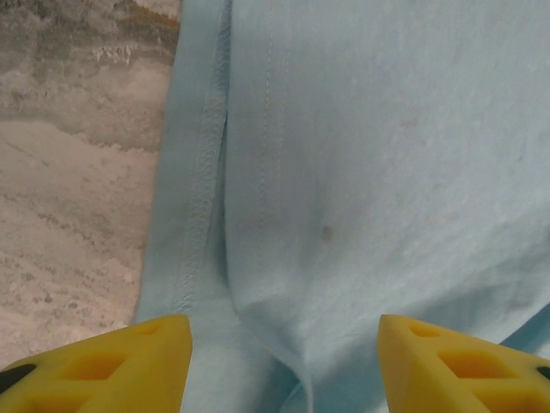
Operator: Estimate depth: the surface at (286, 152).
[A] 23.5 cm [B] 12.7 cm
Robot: B
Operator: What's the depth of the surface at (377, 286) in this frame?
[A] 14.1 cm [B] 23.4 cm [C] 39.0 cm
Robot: A
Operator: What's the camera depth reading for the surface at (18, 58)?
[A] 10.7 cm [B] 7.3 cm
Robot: A
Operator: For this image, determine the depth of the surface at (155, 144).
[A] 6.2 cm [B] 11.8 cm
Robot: B
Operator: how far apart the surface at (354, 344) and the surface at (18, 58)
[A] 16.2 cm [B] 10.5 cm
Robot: A
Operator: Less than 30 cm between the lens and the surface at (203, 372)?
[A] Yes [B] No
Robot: A
